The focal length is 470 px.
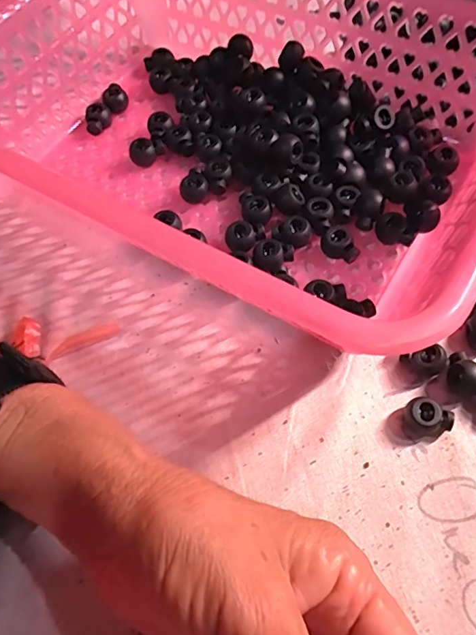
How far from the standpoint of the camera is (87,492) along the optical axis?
163mm

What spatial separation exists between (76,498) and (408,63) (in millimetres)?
294

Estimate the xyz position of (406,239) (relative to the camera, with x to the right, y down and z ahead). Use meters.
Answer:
(0.094, -0.043, 0.261)

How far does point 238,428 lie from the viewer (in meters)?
0.237

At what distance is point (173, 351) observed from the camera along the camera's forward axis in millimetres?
258

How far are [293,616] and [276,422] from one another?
105 mm

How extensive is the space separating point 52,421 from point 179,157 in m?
0.200

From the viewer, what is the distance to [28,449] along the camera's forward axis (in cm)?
17.5

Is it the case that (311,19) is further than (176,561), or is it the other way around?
(311,19)

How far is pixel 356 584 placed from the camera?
160mm

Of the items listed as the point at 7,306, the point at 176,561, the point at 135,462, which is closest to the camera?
the point at 176,561

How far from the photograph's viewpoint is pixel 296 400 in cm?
24.2

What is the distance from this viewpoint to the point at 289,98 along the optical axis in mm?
306

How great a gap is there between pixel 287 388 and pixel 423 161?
0.158 metres

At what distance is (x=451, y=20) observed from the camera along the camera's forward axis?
0.260 metres

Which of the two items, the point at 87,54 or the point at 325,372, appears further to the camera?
the point at 87,54

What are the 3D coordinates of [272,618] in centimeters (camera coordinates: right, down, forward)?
(1.0, 8.8, 13.4)

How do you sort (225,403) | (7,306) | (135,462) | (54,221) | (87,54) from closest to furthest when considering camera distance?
(135,462), (225,403), (7,306), (54,221), (87,54)

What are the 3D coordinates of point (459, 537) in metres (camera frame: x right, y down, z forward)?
(0.100, 0.100, 0.206)

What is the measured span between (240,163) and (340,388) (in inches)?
5.99

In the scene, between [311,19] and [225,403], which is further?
[311,19]

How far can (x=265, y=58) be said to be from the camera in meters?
0.335

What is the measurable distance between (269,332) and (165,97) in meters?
0.198
